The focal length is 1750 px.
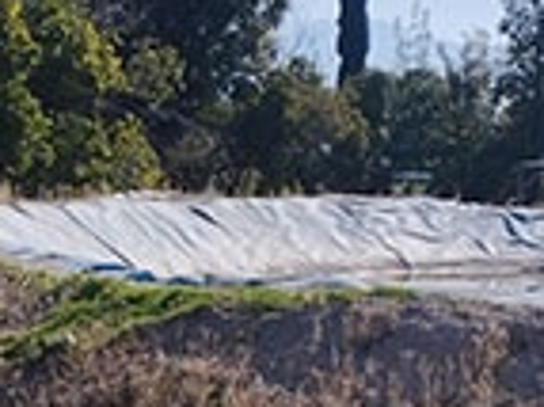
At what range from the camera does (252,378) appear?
5.26 metres

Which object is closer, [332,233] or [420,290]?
[420,290]

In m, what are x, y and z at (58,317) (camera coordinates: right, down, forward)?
(-0.78, 0.42, 6.35)

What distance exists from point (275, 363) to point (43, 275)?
1.84 metres

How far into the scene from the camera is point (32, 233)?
31.5 feet

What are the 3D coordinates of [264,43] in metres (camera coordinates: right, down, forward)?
(-0.10, -1.99, 22.14)

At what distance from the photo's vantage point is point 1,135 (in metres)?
14.3

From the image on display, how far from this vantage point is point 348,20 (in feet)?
80.5

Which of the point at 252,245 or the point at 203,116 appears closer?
the point at 252,245

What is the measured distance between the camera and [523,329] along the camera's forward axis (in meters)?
5.43

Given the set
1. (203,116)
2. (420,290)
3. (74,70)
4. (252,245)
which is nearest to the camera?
(420,290)

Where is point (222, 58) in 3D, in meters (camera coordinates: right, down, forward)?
(-0.62, -1.79, 21.90)

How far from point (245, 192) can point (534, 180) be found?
559cm

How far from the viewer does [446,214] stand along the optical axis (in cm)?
1367

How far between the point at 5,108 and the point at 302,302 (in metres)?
8.81

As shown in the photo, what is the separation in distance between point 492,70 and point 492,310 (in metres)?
16.0

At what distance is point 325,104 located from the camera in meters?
19.3

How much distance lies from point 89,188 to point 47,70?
140 centimetres

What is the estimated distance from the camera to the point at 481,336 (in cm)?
532

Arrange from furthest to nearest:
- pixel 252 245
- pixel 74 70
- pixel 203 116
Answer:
pixel 203 116, pixel 74 70, pixel 252 245

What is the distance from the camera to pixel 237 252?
11525 mm

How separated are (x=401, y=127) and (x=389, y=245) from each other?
308 inches
